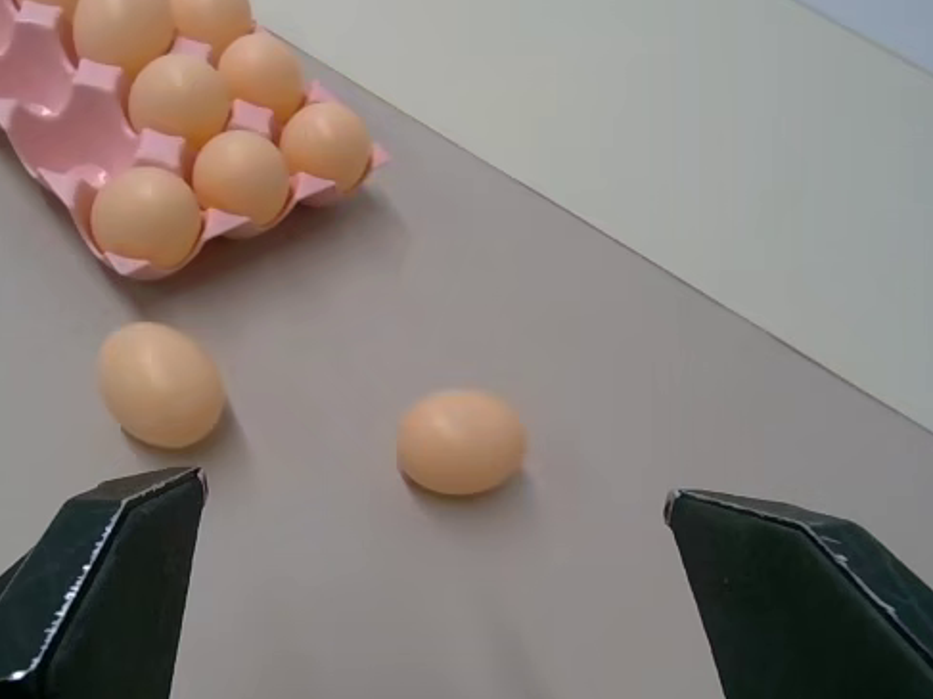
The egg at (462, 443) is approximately 4.6 cm in width.
